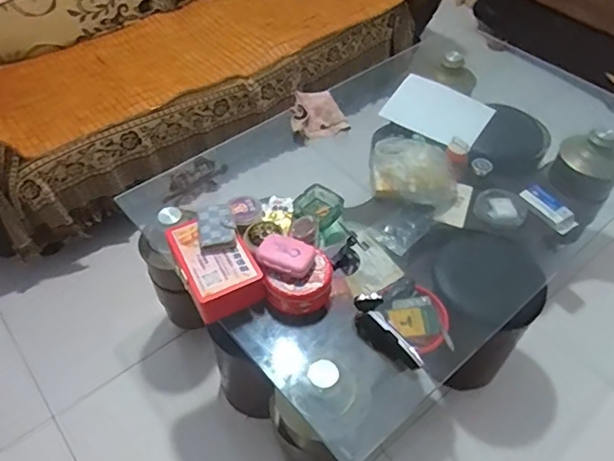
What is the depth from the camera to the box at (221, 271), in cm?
102.9
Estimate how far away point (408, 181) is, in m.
1.38
